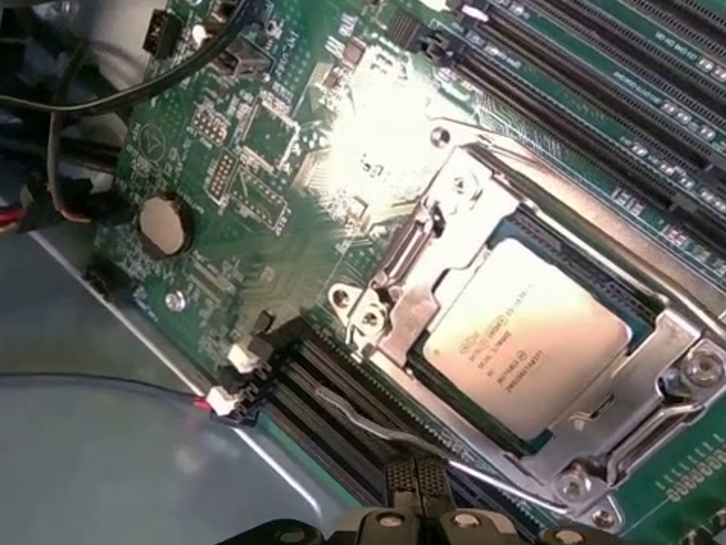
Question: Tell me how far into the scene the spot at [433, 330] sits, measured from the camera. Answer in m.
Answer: 0.158

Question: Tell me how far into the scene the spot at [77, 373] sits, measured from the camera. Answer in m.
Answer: 0.192

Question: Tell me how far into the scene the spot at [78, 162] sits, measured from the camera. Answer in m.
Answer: 0.223

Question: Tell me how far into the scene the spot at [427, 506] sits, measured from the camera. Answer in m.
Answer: 0.127

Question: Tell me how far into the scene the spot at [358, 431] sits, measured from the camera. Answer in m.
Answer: 0.183

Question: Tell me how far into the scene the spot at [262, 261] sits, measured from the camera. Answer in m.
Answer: 0.190

